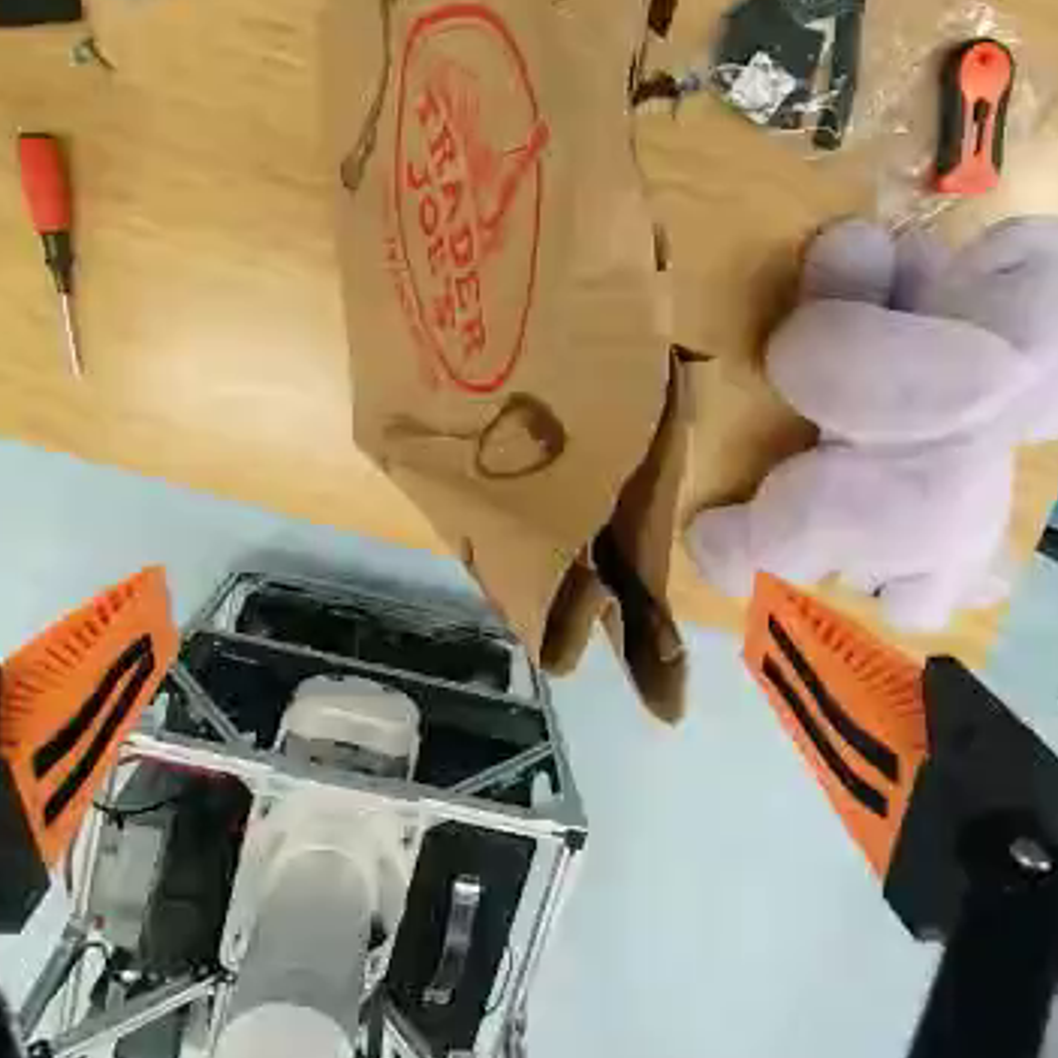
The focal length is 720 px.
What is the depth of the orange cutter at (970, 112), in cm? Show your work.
Actual size ~ 10.8 cm
Edges: (958, 198), (982, 40)
Size in the image = sqrt((982 - 958)**2 + (198 - 40)**2) = 160 px
Depth = focal length * actual size / size in the image = 720 * 10.8 / 160 = 48.6 cm
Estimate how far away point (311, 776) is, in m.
0.769
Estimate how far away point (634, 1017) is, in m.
1.534
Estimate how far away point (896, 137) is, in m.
0.523
